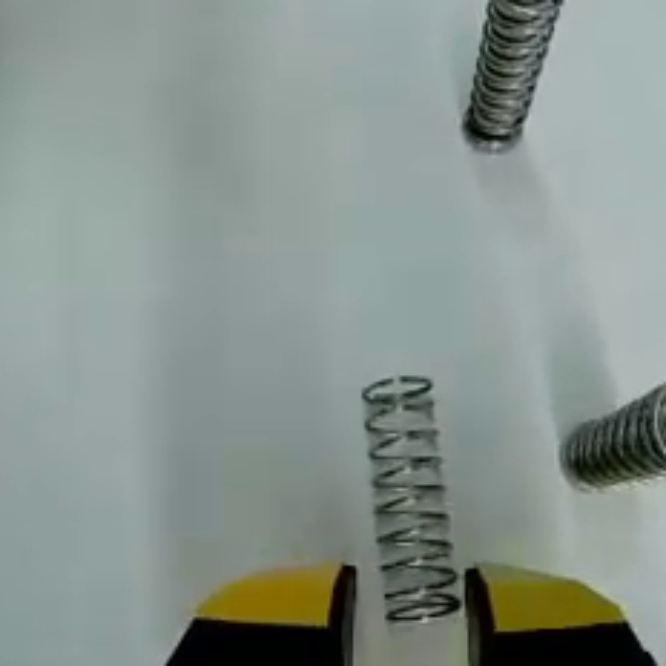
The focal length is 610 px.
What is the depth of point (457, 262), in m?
0.146
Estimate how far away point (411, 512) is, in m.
0.124
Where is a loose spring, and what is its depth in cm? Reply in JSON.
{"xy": [411, 483], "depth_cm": 12.6}
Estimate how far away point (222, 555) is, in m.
0.121
